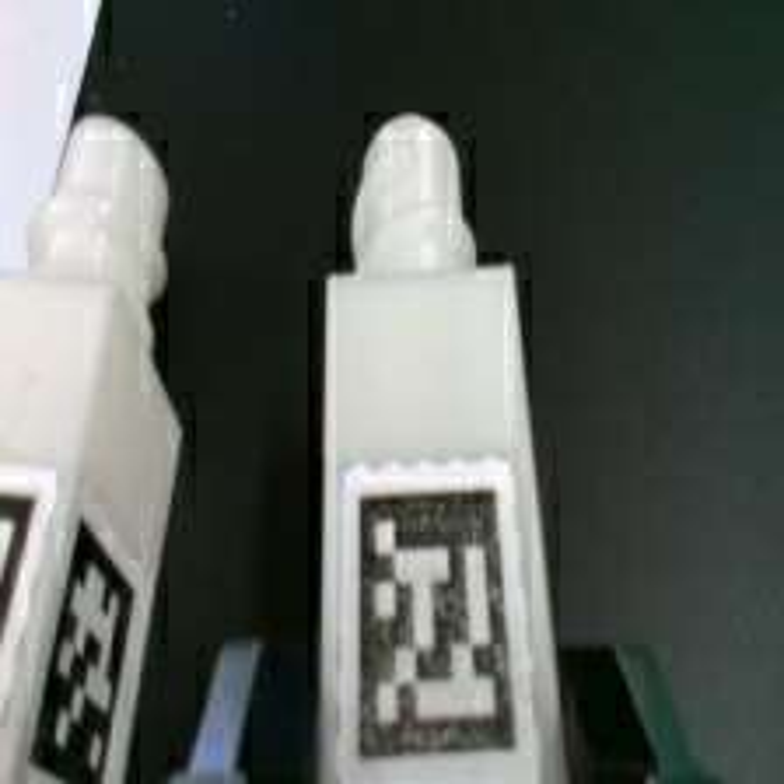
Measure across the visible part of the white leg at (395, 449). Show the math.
Actual size ≈ 3.0 cm
Edges: (323, 449), (530, 449)
Size in the image = 530 − 323 = 207 px
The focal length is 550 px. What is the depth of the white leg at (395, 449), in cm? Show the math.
Depth = focal length × actual size ÷ size in the image = 550 × 3.0 ÷ 207 = 8.0 cm
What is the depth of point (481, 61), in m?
0.15
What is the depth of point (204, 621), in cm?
10.3
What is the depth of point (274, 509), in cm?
11.0
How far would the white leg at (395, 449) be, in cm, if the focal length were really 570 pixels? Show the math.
Depth = focal length × actual size ÷ size in the image = 570 × 3.0 ÷ 207 = 8.3 cm
